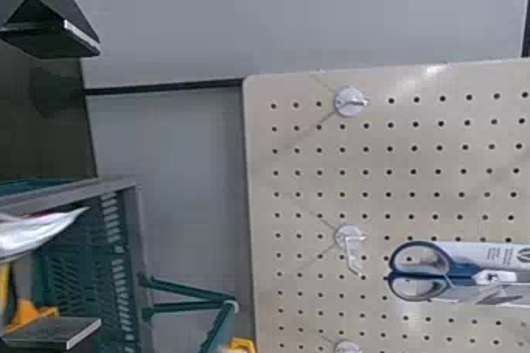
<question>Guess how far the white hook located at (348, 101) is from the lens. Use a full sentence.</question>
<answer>The white hook located at (348, 101) has a depth from the camera of 412 mm.</answer>
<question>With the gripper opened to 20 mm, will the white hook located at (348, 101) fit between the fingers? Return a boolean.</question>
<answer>false</answer>
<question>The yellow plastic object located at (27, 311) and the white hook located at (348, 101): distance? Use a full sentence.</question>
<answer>Measured in 3D, the distance from the yellow plastic object located at (27, 311) to the white hook located at (348, 101) is 457 mm.</answer>
